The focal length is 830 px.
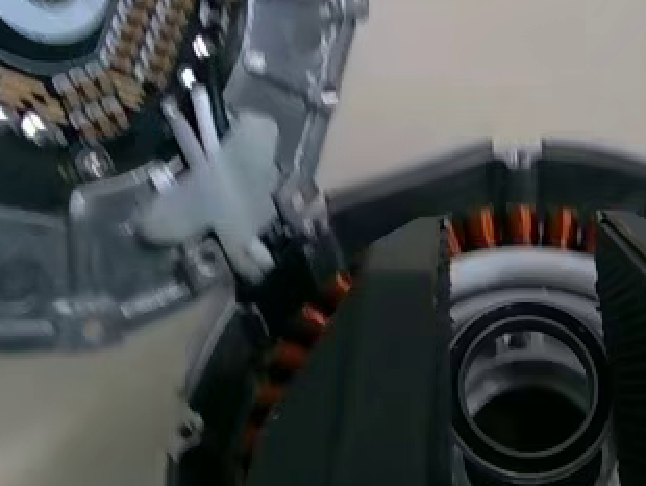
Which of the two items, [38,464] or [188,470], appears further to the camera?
[38,464]

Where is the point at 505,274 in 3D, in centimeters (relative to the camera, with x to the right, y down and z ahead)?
(2.6, 0.5, 11.8)

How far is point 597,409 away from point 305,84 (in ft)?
0.208

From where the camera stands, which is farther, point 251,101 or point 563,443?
point 251,101

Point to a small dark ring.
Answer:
[526, 389]

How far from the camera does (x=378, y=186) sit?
0.419ft

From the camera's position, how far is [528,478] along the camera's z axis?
9.8 cm

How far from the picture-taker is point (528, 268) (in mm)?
118

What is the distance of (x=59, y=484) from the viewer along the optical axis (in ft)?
0.457

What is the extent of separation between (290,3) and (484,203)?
1.70 inches

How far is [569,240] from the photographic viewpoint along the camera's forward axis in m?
0.122

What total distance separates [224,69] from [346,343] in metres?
0.060

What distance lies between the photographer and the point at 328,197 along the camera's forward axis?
0.128 m

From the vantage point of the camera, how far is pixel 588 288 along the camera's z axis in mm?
113

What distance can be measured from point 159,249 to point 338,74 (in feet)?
0.128

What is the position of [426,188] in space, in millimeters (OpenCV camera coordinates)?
(16, -9, 127)

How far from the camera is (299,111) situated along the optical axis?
12.6 centimetres

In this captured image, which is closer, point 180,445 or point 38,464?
point 180,445
